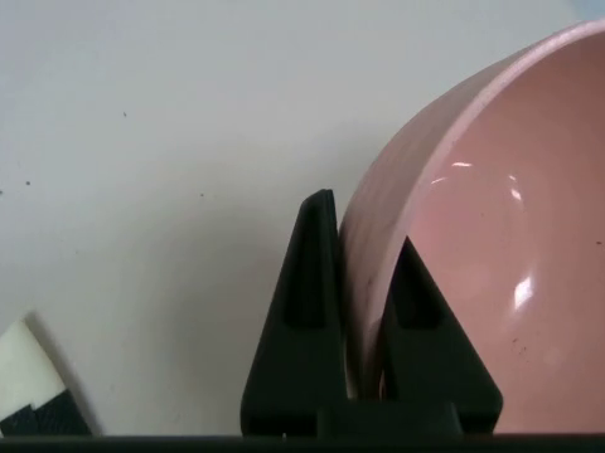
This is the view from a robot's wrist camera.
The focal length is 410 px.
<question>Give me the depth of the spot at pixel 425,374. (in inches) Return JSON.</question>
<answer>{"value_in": 2.6}</answer>
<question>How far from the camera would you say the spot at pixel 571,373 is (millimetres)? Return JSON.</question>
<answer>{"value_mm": 154}</answer>
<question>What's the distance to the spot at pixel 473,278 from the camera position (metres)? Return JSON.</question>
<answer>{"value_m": 0.161}</answer>
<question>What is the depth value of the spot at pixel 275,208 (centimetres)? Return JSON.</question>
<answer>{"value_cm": 24.6}</answer>
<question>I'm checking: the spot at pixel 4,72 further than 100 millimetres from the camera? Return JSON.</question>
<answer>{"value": true}</answer>
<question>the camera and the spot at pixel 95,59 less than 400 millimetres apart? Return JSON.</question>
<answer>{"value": true}</answer>
